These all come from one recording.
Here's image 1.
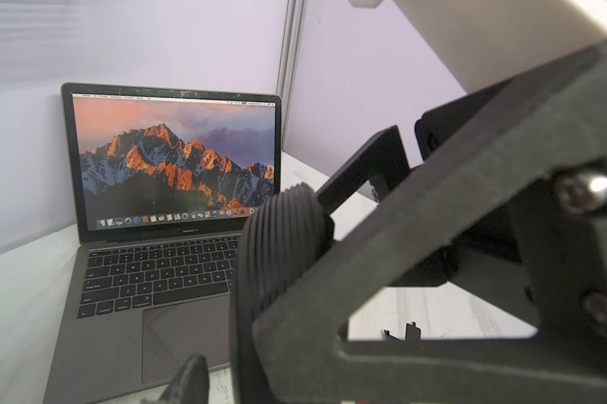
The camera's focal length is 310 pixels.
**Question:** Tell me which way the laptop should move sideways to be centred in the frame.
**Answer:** Right.

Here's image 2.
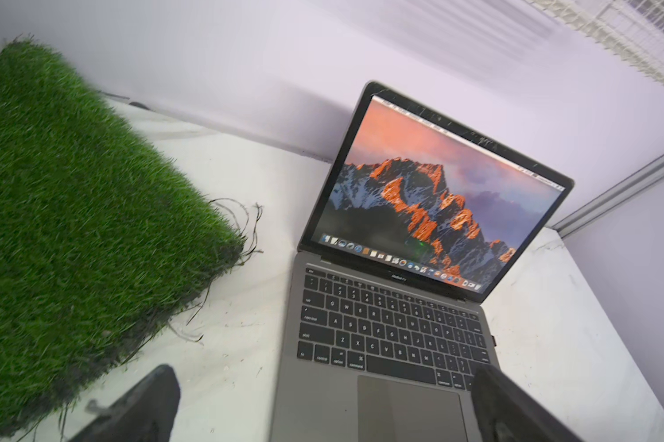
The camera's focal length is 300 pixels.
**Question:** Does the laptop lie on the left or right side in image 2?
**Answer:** Right.

